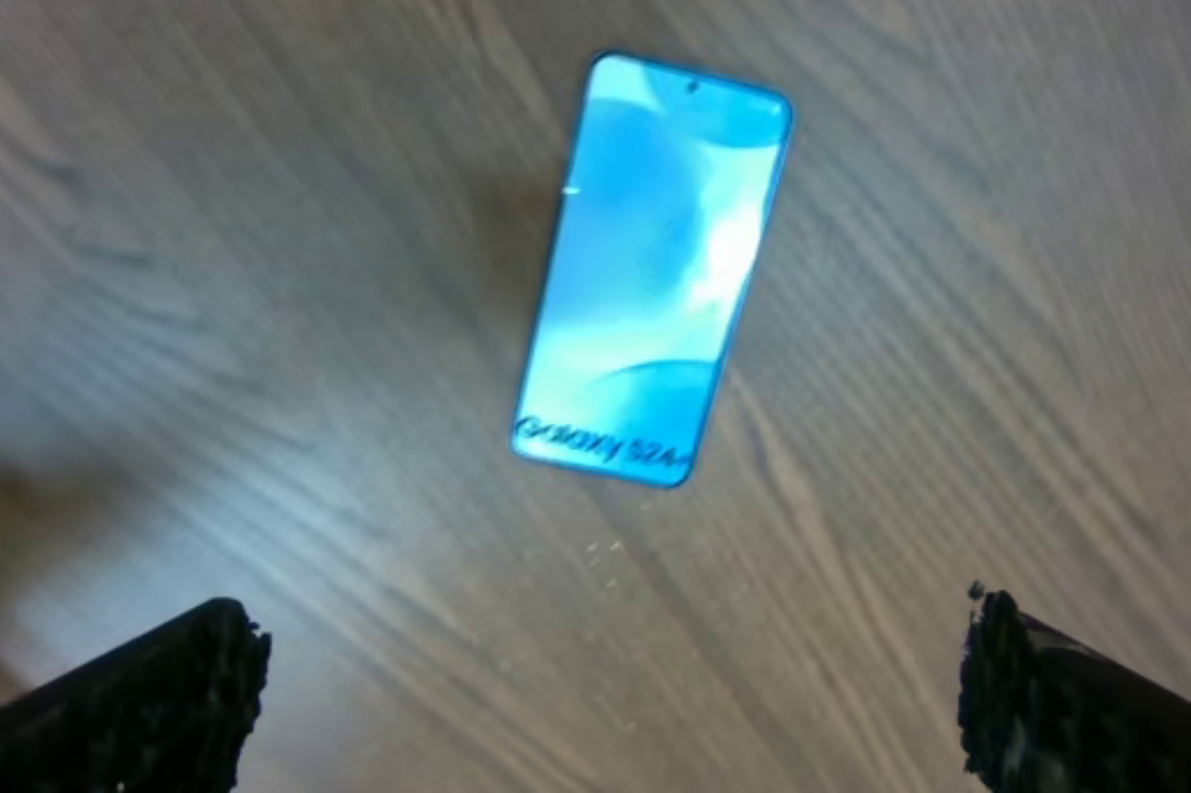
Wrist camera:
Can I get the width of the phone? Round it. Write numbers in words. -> seven centimetres
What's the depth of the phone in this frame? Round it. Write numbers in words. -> twenty-seven centimetres
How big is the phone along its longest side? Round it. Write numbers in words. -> sixteen centimetres
